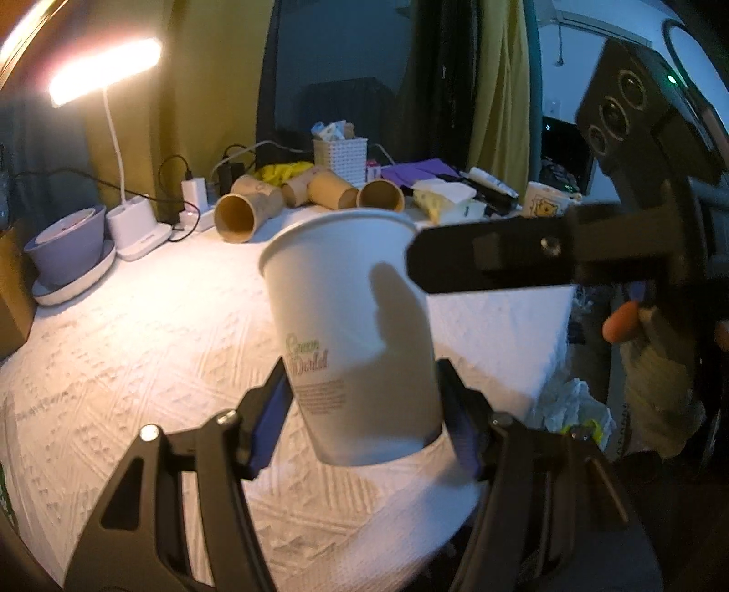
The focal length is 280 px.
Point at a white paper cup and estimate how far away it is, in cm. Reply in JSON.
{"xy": [350, 317], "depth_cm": 8.6}
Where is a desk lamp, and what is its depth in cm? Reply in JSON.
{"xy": [137, 233], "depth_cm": 34.8}
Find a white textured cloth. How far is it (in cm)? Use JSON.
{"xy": [168, 342], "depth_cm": 20.6}
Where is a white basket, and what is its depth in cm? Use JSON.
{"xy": [345, 157], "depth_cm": 56.3}
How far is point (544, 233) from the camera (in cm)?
5.8
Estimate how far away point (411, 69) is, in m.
0.883
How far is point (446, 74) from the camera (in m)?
0.865
